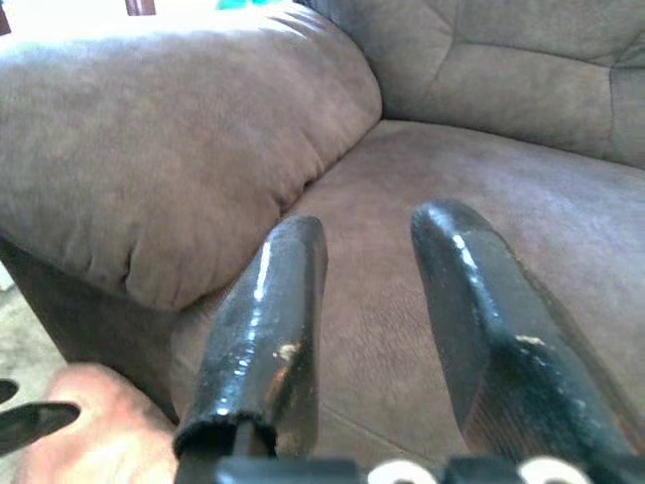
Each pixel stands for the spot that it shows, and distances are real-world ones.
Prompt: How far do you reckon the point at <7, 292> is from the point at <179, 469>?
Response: 1031 mm

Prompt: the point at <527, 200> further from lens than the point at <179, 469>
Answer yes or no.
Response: Yes

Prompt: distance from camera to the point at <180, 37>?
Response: 375 mm

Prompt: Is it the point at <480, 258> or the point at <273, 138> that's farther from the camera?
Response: The point at <273, 138>

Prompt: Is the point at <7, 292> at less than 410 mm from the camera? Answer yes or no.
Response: No

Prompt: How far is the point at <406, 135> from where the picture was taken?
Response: 569 mm

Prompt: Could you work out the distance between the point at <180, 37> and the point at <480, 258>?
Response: 391 mm

